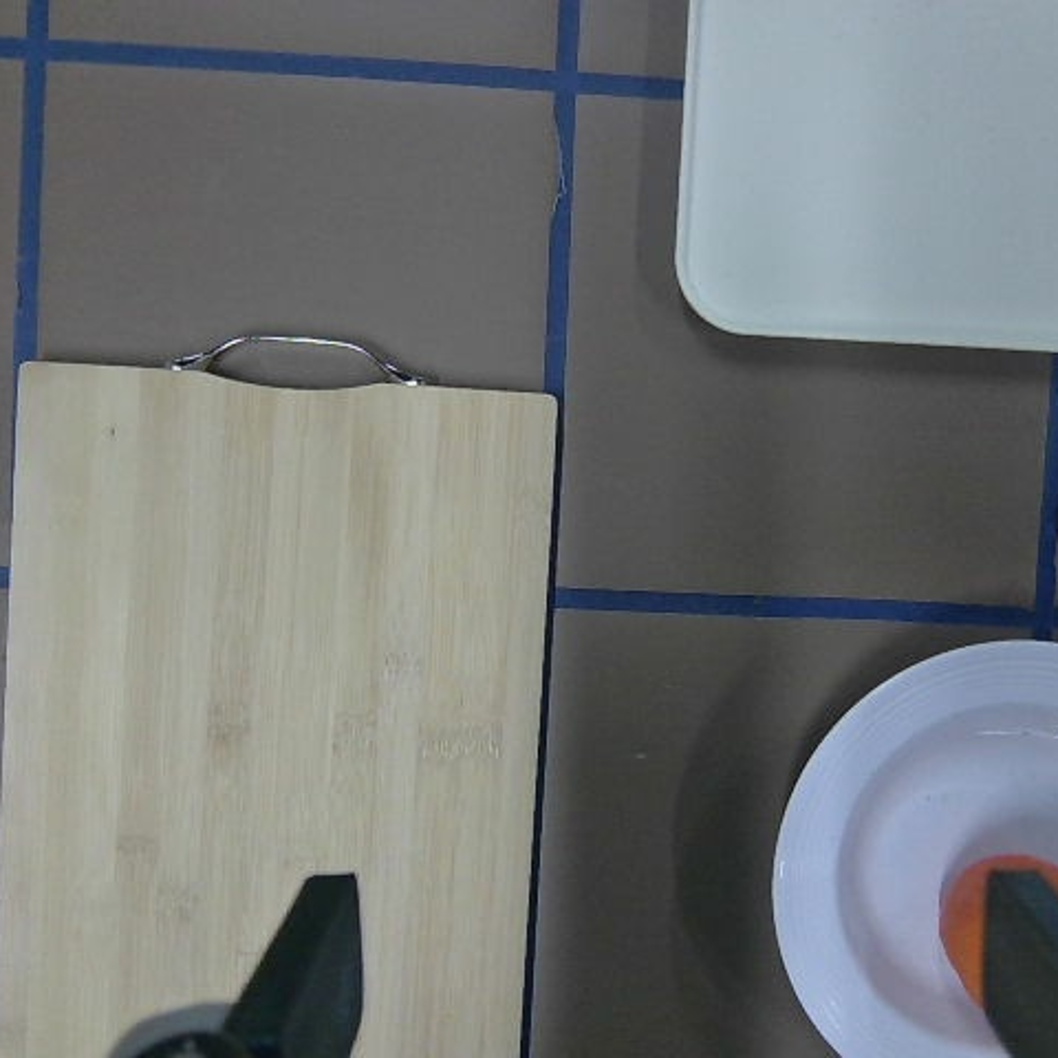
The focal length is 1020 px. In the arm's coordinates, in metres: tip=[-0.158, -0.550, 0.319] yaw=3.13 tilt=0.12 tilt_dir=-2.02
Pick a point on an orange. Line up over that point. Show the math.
Orange: pixel (966, 902)
Going straight down, the gripper lands at: (580, 653)
Gap right in the picture: about 0.174 m
Gap up in the picture: about -0.118 m
Picture right, in the arm's axes = (cos(yaw), sin(yaw)) = (cos(3.13), sin(3.13)) = (-1.000, 0.012)
Picture up, in the arm's axes = (-sin(yaw), cos(yaw)) = (-0.012, -1.000)
Move = gap right * picture right + gap up * picture up = 0.174 * (-1.000, 0.012) + (-0.118) * (-0.012, -1.000) = (-0.173, 0.120) m
New position = tip + move = (-0.158, -0.550) + (-0.173, 0.120) = (-0.331, -0.430) m
Distance to move = sqrt((-0.173)^2 + 0.120^2) = 0.211 m
Lined up before the move (within 0.02 m)? 0.211 >= 0.02, so no
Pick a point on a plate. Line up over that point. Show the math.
Plate: pixel (1001, 748)
Going straight down, the gripper lands at: (580, 653)
Gap right in the picture: about 0.198 m
Gap up in the picture: about -0.050 m
Picture right, in the arm's axes = (cos(yaw), sin(yaw)) = (cos(3.13), sin(3.13)) = (-1.000, 0.012)
Picture up, in the arm's axes = (-sin(yaw), cos(yaw)) = (-0.012, -1.000)
Move = gap right * picture right + gap up * picture up = 0.198 * (-1.000, 0.012) + (-0.050) * (-0.012, -1.000) = (-0.197, 0.052) m
New position = tip + move = (-0.158, -0.550) + (-0.197, 0.052) = (-0.355, -0.498) m
Distance to move = sqrt((-0.197)^2 + 0.052^2) = 0.204 m
Lined up before the move (within 0.02 m)? 0.204 >= 0.02, so no
